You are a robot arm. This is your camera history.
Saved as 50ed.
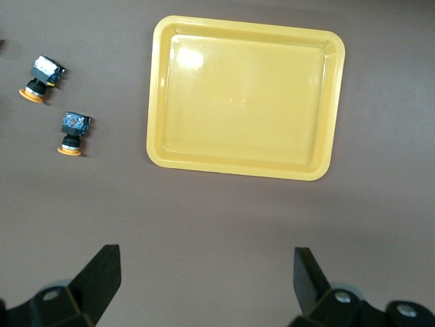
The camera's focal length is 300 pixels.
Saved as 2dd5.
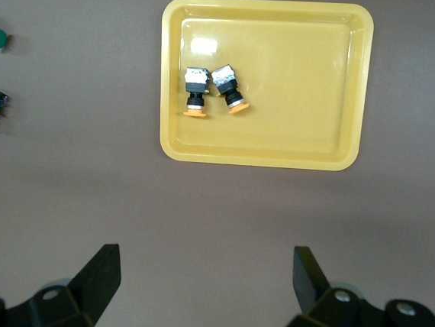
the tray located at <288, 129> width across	34.1 centimetres
